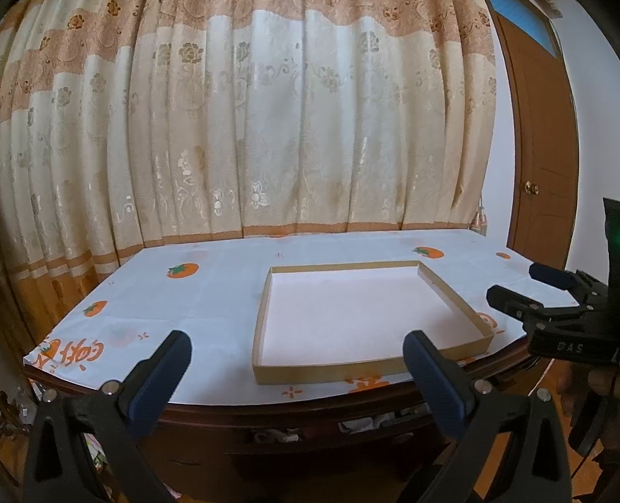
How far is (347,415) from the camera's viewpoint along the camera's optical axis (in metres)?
0.219

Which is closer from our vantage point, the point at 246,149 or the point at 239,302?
the point at 239,302

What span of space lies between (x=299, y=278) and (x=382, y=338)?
0.678 feet

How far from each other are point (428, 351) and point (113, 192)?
844 mm

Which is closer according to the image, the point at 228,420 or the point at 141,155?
the point at 228,420

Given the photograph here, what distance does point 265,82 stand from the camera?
1.869 ft

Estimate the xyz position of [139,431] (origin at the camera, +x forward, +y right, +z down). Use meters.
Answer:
(0.049, -0.051, 0.054)

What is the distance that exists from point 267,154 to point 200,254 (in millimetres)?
326

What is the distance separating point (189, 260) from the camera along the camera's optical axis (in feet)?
1.941

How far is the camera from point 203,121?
59.3 centimetres

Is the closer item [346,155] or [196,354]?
[196,354]

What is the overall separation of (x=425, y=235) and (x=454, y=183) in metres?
0.220

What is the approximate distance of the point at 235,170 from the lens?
0.665 m

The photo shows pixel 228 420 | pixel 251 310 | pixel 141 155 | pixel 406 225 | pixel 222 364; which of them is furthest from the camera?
pixel 406 225

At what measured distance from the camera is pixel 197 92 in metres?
0.555

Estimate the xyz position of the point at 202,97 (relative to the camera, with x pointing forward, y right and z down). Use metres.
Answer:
(0.564, -0.289, -0.430)

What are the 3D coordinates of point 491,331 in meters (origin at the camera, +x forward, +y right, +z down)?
(0.260, 0.241, 0.102)

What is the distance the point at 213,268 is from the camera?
1.779ft

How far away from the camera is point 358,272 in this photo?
0.482 metres

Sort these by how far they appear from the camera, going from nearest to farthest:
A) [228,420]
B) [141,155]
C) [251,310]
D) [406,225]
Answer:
[228,420] → [251,310] → [141,155] → [406,225]

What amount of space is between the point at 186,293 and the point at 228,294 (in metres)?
0.088

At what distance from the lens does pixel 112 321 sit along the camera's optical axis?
12.77 inches

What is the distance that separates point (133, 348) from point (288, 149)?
605mm
